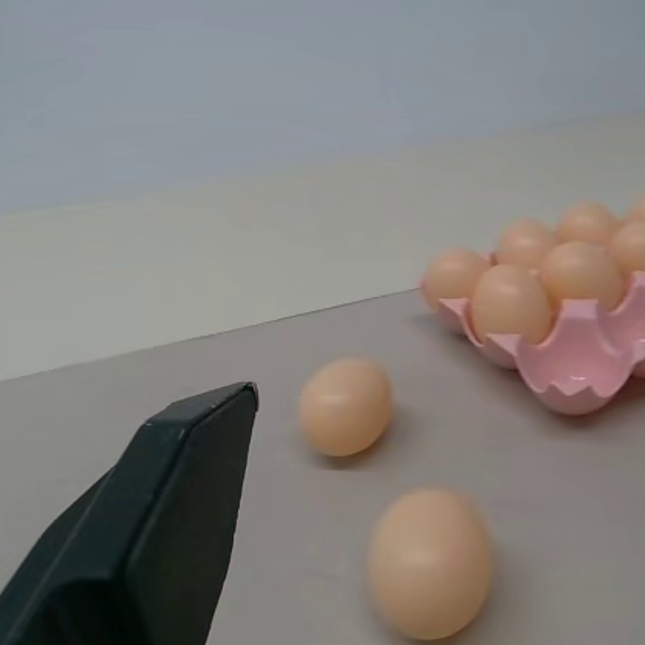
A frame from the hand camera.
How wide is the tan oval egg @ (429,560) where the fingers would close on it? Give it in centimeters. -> 3.9 centimeters.
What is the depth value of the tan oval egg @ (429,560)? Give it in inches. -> 7.1 inches.
